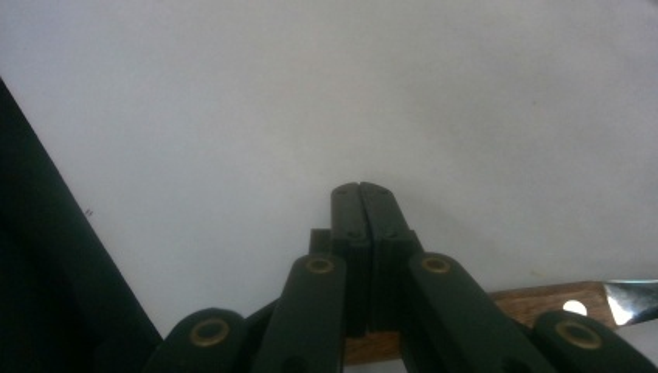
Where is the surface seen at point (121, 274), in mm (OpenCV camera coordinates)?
(-77, 33, 126)

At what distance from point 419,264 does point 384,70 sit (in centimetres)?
8.6

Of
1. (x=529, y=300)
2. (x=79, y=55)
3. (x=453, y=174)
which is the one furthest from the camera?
(x=79, y=55)

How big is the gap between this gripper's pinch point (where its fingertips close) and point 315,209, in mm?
16

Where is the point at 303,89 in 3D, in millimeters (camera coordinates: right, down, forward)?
(-10, -38, 133)

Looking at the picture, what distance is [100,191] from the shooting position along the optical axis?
0.134m

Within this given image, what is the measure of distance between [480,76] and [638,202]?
0.216 ft

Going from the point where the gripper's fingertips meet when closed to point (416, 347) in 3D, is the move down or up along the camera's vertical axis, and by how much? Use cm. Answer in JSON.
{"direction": "down", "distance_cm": 2.5}

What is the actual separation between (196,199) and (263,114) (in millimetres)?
42

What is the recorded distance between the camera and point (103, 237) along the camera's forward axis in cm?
13.0

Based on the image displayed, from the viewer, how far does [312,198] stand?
122 mm

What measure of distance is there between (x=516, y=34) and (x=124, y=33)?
0.539ft

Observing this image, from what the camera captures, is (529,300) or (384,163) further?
(384,163)

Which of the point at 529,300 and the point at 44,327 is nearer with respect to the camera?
the point at 529,300

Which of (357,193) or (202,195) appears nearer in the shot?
(357,193)

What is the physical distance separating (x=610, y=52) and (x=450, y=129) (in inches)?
2.51

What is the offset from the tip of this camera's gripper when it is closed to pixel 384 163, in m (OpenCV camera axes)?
(0.011, -0.015, 0.009)

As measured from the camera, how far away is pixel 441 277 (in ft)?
0.216

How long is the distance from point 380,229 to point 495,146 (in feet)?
0.218

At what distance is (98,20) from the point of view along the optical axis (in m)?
0.154

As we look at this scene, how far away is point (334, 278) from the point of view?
0.065 metres

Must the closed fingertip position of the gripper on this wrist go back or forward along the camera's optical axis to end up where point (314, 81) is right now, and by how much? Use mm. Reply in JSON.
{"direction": "forward", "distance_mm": 20}

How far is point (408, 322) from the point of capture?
0.071m

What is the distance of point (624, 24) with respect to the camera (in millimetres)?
122

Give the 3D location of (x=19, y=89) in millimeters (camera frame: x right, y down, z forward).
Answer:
(-139, -44, 151)

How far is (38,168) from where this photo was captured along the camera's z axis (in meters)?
0.140

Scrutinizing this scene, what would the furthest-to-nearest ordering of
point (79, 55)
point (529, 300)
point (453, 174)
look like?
1. point (79, 55)
2. point (453, 174)
3. point (529, 300)
